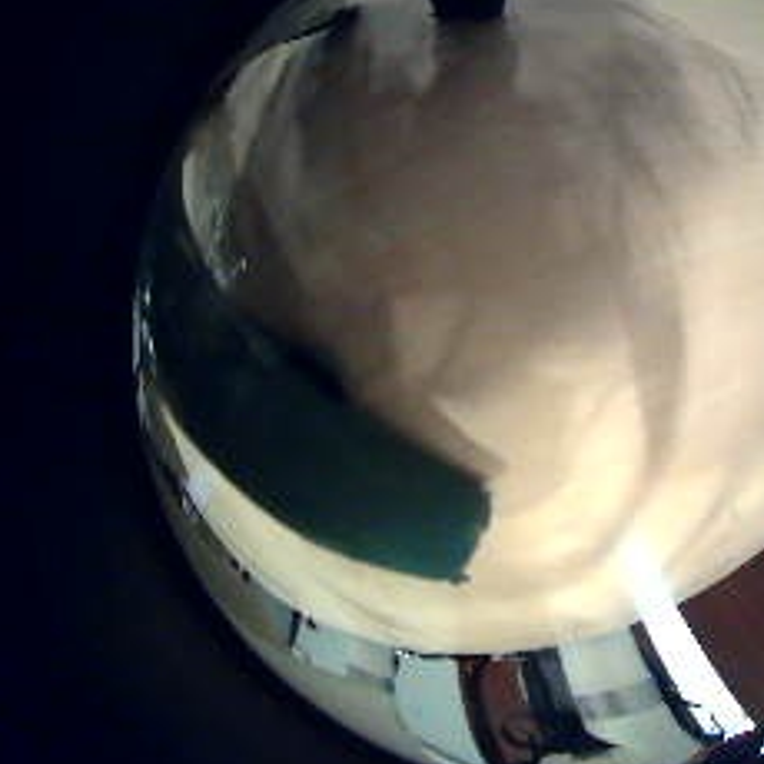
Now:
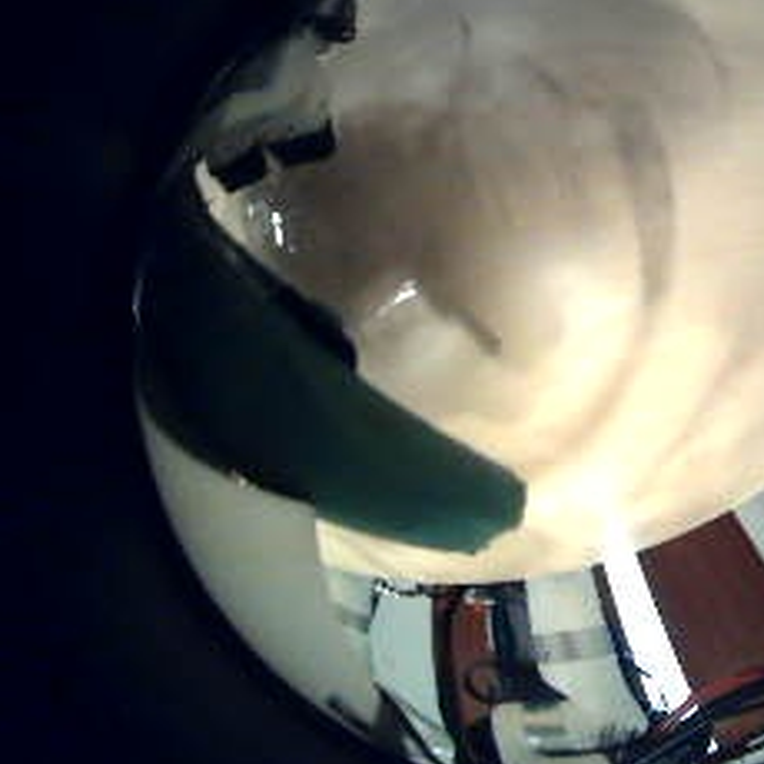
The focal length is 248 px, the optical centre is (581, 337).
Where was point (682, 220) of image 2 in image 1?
[718, 254]
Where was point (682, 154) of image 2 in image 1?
[707, 167]
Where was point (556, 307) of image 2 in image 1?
[566, 396]
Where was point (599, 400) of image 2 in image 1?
[632, 492]
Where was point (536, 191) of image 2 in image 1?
[519, 235]
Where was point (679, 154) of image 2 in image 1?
[704, 167]
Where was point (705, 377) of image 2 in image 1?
[751, 434]
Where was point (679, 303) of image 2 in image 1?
[722, 361]
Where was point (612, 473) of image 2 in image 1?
[650, 554]
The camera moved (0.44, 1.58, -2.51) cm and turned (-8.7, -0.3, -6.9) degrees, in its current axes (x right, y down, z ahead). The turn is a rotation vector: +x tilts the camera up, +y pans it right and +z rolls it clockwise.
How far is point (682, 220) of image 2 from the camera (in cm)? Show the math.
Same point in image 1: (718, 254)
Lens distortion: too large to triangulate
Depth by eye: about 8.4 cm
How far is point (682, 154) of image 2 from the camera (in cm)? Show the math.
Same point in image 1: (707, 167)
Lens distortion: too large to triangulate
Depth by eye: about 7.2 cm
